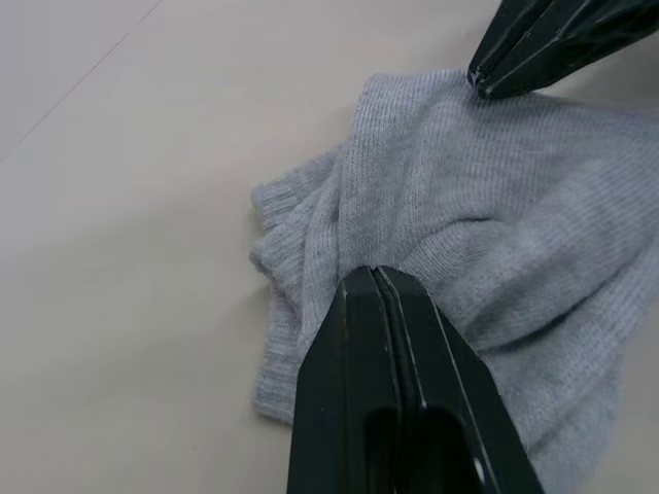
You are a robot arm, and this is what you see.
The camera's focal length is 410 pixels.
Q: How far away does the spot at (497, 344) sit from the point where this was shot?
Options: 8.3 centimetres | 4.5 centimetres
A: 8.3 centimetres
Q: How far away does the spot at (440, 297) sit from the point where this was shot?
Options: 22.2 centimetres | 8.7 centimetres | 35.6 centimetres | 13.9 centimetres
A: 8.7 centimetres
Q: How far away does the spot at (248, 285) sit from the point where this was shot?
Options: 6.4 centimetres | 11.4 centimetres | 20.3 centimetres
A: 11.4 centimetres
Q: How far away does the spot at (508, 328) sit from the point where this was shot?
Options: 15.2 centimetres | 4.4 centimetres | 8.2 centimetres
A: 8.2 centimetres
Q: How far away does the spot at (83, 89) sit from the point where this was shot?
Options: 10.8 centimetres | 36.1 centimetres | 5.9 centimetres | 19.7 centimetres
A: 19.7 centimetres
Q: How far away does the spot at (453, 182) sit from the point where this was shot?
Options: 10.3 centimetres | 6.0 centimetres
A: 10.3 centimetres
